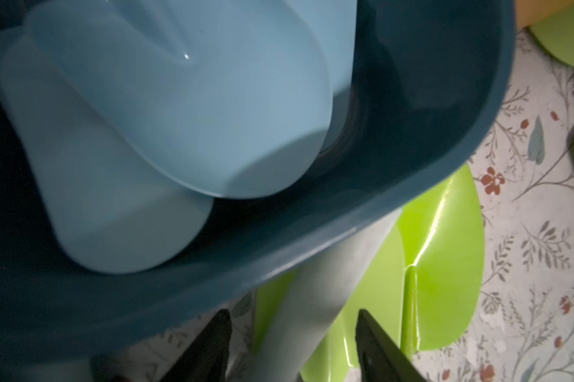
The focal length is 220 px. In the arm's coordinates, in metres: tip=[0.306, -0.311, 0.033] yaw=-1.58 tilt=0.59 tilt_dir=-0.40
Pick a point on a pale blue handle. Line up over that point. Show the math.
Pale blue handle: pixel (312, 285)
Where the gripper would land: (291, 320)
Offset right in the image ≈ 0.005 m
Offset up in the image ≈ 0.017 m
Image right, in the arm's axes = (cos(yaw), sin(yaw)) = (cos(-1.58), sin(-1.58)) = (-0.009, -1.000)
Image up, in the arm's axes = (-sin(yaw), cos(yaw)) = (1.000, -0.009)
Move = offset right * image right + offset up * image up = 0.005 * (-0.009, -1.000) + 0.017 * (1.000, -0.009) = (0.017, -0.005) m
New position = tip + move = (0.306, -0.311) + (0.017, -0.005) = (0.323, -0.316) m
Length of the move = sqrt(0.017^2 + (-0.005)^2) = 0.018 m
Lined up already (within 0.02 m)? 0.018 < 0.02, so yes
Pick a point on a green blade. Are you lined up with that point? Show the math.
Green blade: pixel (443, 254)
Where the gripper would land: (291, 320)
Offset right in the image ≈ 0.089 m
Offset up in the image ≈ 0.022 m
Image right, in the arm's axes = (cos(yaw), sin(yaw)) = (cos(-1.58), sin(-1.58)) = (-0.009, -1.000)
Image up, in the arm's axes = (-sin(yaw), cos(yaw)) = (1.000, -0.009)
Move = offset right * image right + offset up * image up = 0.089 * (-0.009, -1.000) + 0.022 * (1.000, -0.009) = (0.021, -0.089) m
New position = tip + move = (0.306, -0.311) + (0.021, -0.089) = (0.327, -0.400) m
Length of the move = sqrt(0.021^2 + (-0.089)^2) = 0.091 m
Lined up (within 0.02 m)? 0.091 >= 0.02, so no
